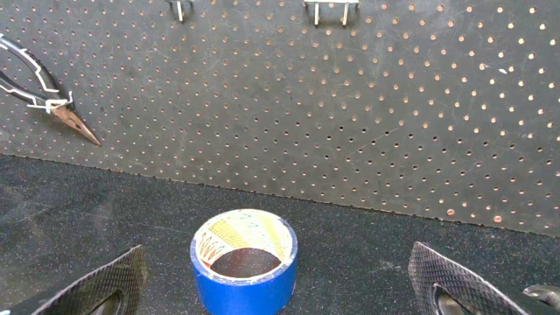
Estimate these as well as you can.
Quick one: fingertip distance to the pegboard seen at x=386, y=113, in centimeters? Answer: 26
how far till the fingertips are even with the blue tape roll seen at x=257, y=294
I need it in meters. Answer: 0.07
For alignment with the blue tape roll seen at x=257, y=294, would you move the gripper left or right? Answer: left
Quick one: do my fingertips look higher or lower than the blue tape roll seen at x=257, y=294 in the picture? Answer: higher
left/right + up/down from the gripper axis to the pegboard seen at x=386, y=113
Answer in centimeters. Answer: right: 11; down: 3
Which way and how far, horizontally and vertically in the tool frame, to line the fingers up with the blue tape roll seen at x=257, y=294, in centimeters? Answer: left: 2; down: 12
